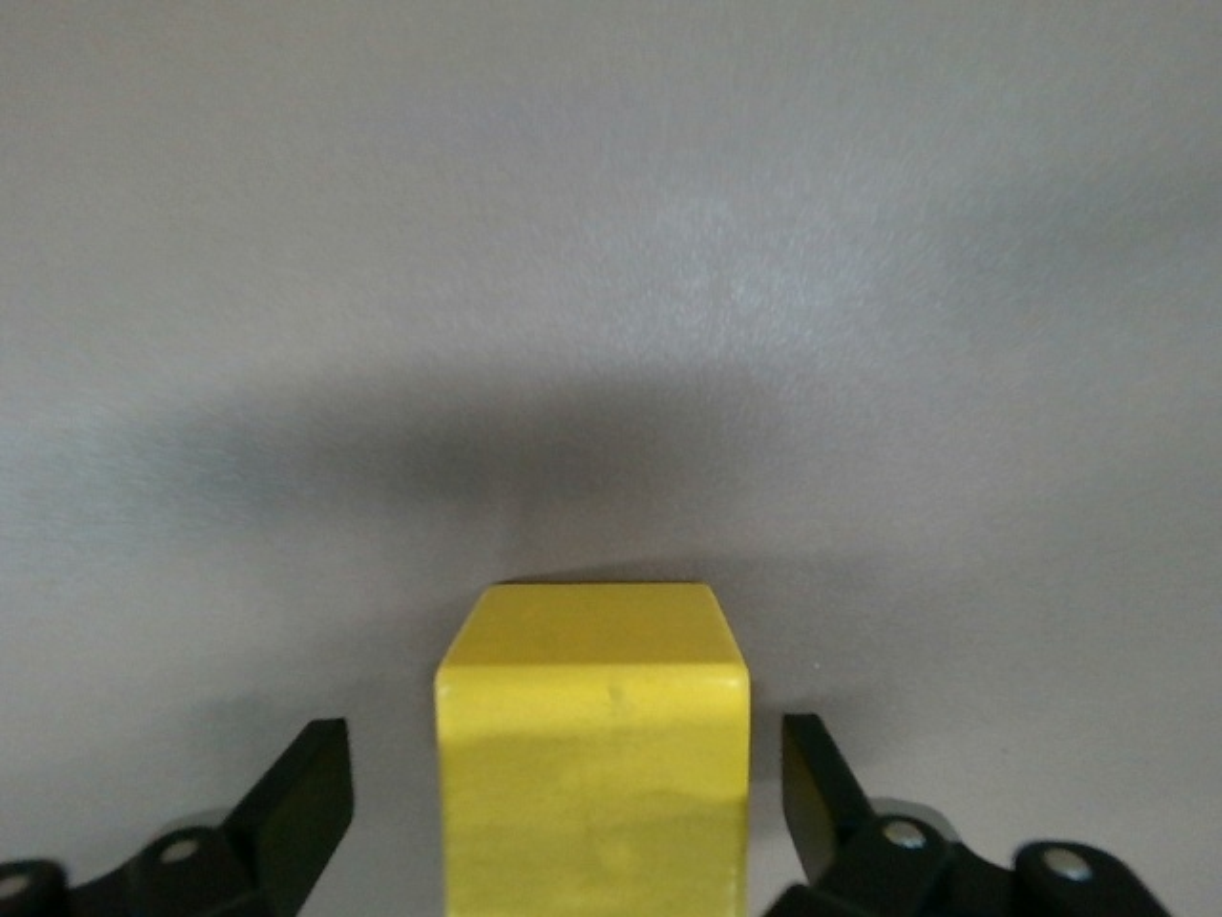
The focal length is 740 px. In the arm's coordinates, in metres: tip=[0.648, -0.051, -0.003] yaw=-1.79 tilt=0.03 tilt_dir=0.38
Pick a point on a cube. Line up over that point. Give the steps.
Cube: at (590, 757)
Where the gripper would land: (567, 730)
Offset right in the image ≈ 0.007 m
Offset up in the image ≈ 0.017 m, after correcting for the viewing angle (in raw pixels, the point is below the landing spot)
Image right, in the arm's axes = (cos(yaw), sin(yaw)) = (cos(-1.79), sin(-1.79)) = (-0.217, -0.976)
Image up, in the arm's axes = (-sin(yaw), cos(yaw)) = (0.976, -0.217)
Move = offset right · image right + offset up · image up = 0.007 · (-0.217, -0.976) + 0.017 · (0.976, -0.217) = (0.015, -0.011) m
New position = tip + move = (0.648, -0.051) + (0.015, -0.011) = (0.663, -0.062) m
Distance to move = √(0.015² + (-0.011)²) = 0.019 m
Lined up to begin with (within 0.02 m)? 0.019 < 0.02, so yes
